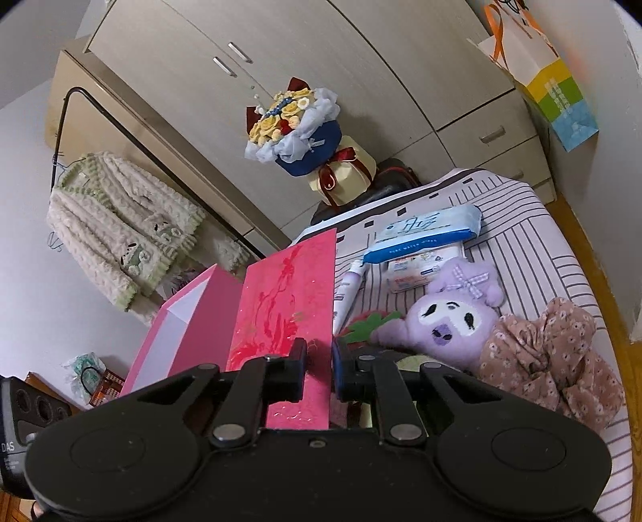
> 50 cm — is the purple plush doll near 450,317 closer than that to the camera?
Yes
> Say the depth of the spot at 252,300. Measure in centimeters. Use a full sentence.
From the lens, the spot at 252,300 is about 21 cm away.
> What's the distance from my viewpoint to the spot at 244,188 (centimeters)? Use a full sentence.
Looking through the camera, the spot at 244,188 is about 109 cm away.
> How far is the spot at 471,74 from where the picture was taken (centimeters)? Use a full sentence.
From the lens, the spot at 471,74 is about 67 cm away.
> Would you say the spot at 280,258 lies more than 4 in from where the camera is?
Yes
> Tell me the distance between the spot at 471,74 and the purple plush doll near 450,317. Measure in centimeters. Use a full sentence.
As the crow flies, the spot at 471,74 to the purple plush doll near 450,317 is 90 cm.
